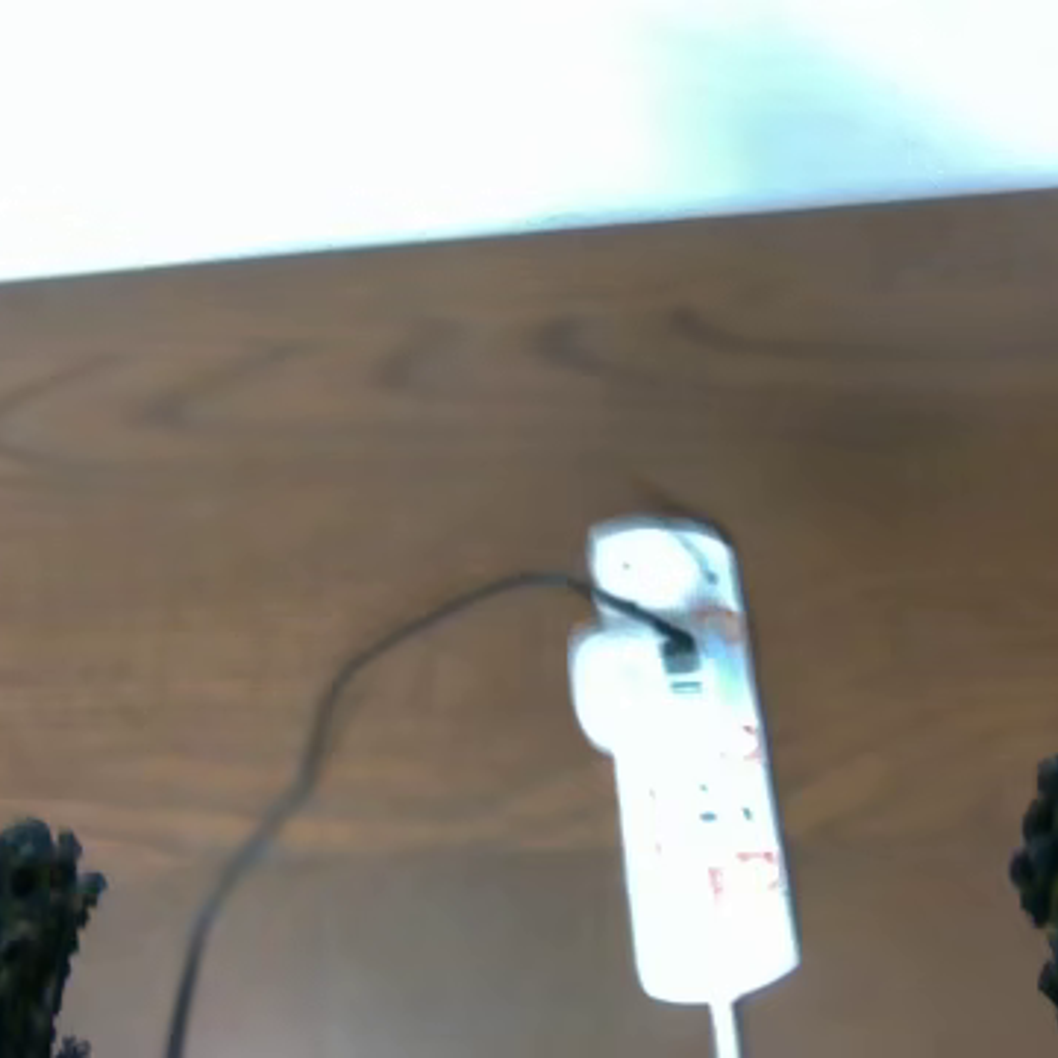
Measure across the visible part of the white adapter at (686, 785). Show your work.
Physical span: about 6.8 cm
Edges: (620, 797), (768, 772)
Span in pixels = sqrt((768 - 620)^2 + (797 - 772)^2) = 150 px
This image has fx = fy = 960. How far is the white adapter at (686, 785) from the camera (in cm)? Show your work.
Depth = focal length * physical span / span in pixels = 960 * 6.8 / 150 = 43.5 cm
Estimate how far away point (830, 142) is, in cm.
52.5
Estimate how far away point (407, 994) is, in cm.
41.6
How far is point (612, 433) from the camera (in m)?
0.517
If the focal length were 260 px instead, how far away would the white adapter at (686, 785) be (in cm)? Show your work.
Depth = focal length * physical span / span in pixels = 260 * 6.8 / 150 = 11.8 cm
